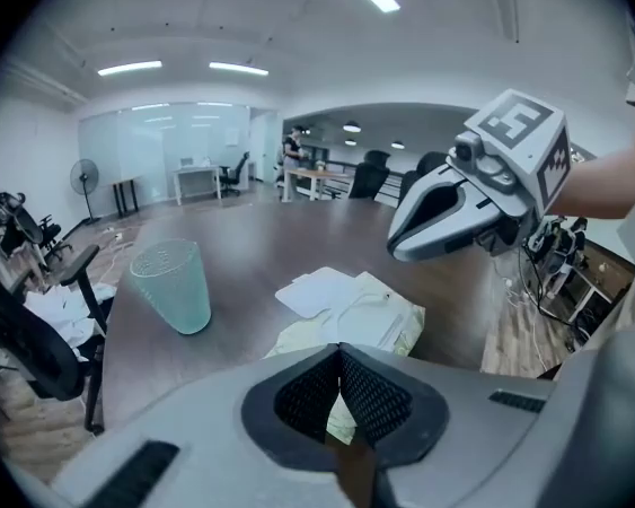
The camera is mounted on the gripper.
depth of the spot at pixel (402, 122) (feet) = 11
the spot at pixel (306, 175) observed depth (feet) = 8
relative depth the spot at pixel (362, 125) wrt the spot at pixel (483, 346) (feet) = 13
